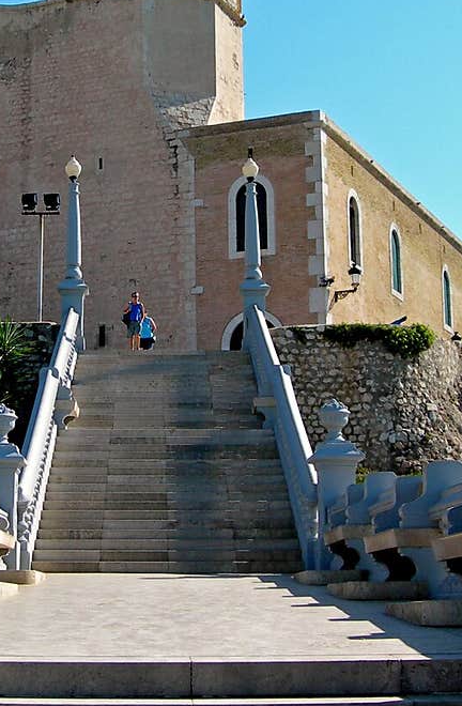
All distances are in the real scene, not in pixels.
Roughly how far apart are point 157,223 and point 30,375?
6.28 metres

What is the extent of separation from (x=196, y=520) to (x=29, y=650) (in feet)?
29.4

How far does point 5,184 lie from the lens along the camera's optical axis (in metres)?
30.7

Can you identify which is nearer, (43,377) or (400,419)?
(43,377)

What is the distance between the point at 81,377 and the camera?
20.4m

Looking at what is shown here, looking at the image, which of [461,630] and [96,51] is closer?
[461,630]

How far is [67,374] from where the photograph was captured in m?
19.6

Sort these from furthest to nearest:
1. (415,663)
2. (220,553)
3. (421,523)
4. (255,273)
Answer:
(255,273), (220,553), (421,523), (415,663)

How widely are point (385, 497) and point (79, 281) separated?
1371 centimetres

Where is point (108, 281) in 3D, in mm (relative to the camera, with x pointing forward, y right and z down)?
(28802, -2660, -1546)

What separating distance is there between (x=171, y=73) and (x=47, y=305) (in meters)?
5.96

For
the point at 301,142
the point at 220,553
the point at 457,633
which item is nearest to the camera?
the point at 457,633

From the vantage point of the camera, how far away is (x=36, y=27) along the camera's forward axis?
31355 mm

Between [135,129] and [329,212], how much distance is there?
16.8 ft

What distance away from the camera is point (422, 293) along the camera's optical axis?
34.3 m

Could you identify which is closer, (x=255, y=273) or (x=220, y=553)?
(x=220, y=553)

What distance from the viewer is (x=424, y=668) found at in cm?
532

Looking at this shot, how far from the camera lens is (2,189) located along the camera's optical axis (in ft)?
101

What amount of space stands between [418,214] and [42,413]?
2000cm

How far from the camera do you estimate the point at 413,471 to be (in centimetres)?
2453

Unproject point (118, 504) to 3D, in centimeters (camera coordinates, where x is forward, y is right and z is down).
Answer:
(1563, -132, 176)

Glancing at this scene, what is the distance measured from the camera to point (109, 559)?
14212 millimetres

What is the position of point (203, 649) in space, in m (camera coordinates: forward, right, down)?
(6.25, -0.13, 1.37)
